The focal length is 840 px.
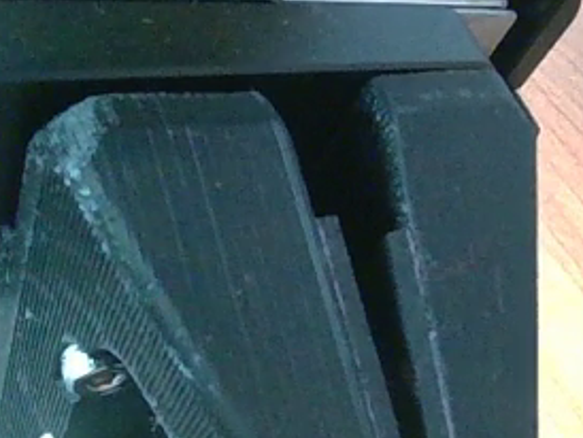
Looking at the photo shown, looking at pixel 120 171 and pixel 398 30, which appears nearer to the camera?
pixel 120 171

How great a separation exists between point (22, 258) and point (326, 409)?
32 mm

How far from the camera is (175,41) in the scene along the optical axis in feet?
0.239

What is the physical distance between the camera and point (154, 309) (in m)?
0.064

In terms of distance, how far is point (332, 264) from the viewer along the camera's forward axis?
0.237 feet

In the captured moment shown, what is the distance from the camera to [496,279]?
79 millimetres

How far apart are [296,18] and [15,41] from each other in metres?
0.027

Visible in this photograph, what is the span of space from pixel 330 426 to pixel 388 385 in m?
0.011

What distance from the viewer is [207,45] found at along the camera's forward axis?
7.4 cm

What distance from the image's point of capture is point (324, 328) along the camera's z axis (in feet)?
0.227

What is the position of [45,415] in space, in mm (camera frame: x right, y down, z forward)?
(-27, 22, 91)

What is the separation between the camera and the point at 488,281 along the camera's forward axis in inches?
3.09

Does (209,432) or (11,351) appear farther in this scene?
(11,351)

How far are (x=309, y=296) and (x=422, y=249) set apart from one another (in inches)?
0.52

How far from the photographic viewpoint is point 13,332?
0.287ft

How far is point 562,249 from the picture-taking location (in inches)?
11.05

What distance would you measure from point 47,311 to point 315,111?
0.032 meters

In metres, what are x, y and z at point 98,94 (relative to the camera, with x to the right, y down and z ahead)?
(-0.016, -0.010, 0.069)

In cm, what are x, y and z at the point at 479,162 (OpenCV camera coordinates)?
(1.8, -0.5, 8.2)

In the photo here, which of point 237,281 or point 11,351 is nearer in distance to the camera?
point 237,281
